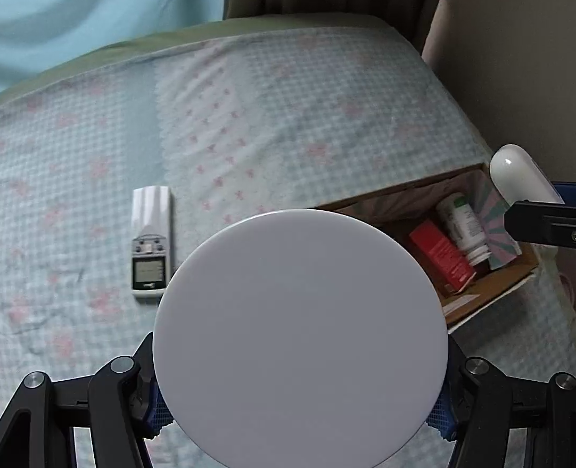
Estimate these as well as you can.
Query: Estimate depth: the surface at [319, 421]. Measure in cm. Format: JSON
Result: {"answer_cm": 6.2}
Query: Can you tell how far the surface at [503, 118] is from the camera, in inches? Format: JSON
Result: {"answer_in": 25.6}
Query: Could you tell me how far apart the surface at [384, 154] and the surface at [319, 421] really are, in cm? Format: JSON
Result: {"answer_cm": 49.8}
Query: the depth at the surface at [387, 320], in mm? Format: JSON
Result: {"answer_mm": 67}
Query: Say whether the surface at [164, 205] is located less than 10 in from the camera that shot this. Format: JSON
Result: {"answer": false}
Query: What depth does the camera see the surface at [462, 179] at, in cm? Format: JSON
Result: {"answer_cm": 41.1}
